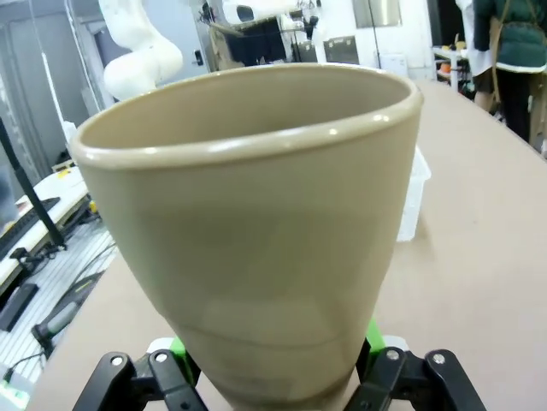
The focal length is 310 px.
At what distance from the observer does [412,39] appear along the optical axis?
3.126 meters

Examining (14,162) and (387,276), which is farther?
(14,162)

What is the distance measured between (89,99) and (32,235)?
281.5 cm

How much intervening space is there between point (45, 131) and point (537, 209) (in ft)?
10.571

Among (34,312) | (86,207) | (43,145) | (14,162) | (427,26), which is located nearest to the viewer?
(14,162)

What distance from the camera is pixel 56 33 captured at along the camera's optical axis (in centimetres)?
219.4

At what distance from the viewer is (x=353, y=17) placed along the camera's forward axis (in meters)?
3.073

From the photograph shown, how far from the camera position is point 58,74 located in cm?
233.5

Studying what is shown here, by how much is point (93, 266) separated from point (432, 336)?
0.683 meters

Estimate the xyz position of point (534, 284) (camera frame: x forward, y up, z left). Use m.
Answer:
(0.187, -0.056, -0.213)

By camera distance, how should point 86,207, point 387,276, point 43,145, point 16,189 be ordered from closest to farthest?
point 387,276 → point 86,207 → point 16,189 → point 43,145

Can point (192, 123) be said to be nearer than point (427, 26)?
Yes

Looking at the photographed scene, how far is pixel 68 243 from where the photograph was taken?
2.440 feet

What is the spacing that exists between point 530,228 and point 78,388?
449 millimetres

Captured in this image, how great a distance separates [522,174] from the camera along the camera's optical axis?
1.002ft

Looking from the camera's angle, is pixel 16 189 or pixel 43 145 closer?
pixel 16 189

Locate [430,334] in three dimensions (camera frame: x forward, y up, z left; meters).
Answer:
(0.190, -0.083, -0.109)

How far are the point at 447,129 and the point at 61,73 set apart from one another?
11.076 feet

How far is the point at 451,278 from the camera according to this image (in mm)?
222

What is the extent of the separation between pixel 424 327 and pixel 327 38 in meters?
3.817

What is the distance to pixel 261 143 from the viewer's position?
0.046 metres

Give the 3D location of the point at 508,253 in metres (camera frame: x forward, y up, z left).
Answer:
(0.222, -0.033, -0.209)

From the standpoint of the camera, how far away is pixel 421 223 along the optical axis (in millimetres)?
286
